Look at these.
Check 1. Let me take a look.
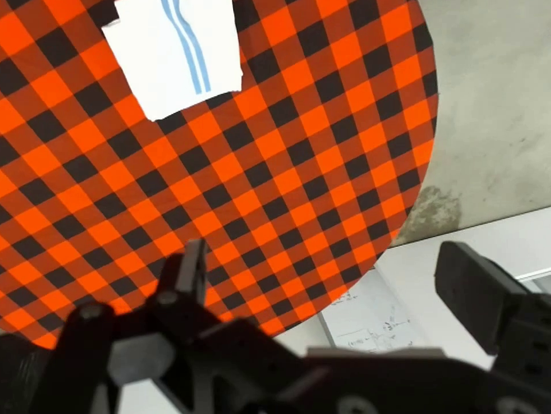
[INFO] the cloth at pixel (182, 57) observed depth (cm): 54
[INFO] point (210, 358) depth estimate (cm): 9
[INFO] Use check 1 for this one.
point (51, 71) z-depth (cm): 55
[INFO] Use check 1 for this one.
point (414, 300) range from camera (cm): 174
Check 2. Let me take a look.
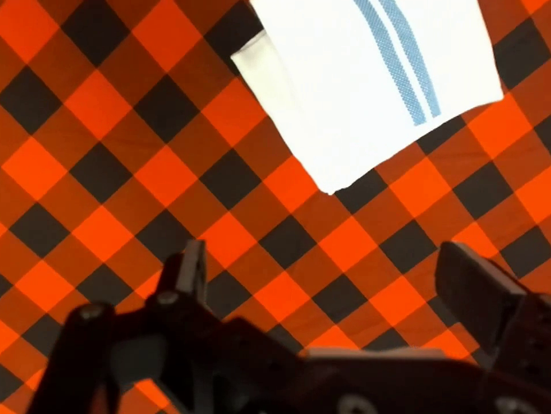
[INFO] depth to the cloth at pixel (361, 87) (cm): 31
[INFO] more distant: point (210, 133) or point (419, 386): point (210, 133)
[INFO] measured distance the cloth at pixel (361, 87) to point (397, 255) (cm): 17
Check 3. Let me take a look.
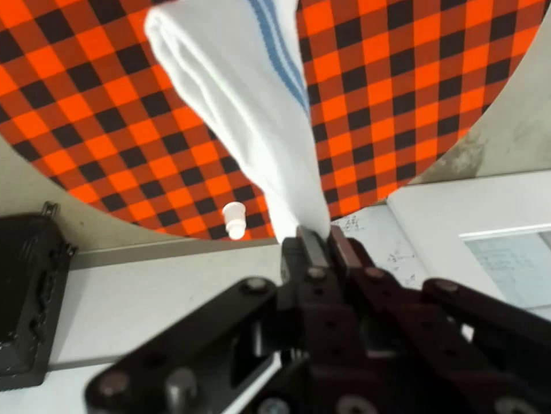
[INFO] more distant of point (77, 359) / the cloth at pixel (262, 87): point (77, 359)
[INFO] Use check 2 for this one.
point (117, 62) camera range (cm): 32
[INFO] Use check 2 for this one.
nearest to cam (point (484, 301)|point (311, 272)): point (484, 301)
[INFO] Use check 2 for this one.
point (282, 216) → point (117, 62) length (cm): 19
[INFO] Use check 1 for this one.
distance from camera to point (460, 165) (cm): 179
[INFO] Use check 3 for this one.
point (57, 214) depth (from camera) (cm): 172
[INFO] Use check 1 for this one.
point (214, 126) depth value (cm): 66
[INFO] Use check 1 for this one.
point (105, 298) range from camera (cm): 79
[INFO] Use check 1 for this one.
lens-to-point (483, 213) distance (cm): 197
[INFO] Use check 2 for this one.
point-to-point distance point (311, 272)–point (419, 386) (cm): 32
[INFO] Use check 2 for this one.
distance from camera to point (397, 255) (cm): 41
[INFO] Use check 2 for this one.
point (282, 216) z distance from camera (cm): 38
